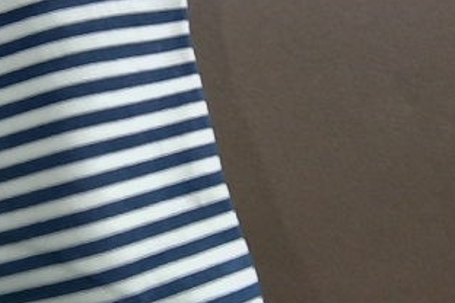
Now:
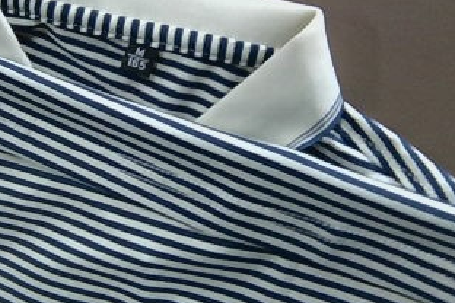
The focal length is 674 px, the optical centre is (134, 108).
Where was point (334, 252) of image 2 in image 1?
out of view
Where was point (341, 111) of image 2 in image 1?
out of view
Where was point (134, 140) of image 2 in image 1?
out of view
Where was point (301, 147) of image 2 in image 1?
out of view
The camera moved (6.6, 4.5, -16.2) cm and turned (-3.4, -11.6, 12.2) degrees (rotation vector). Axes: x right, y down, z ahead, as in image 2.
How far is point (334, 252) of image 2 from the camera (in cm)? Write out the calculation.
Same point in image 1: out of view, so can't triangulate
Depth by eye ≈ 26.7 cm
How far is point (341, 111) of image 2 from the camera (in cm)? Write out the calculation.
Same point in image 1: out of view, so can't triangulate
Depth by eye ≈ 26.3 cm
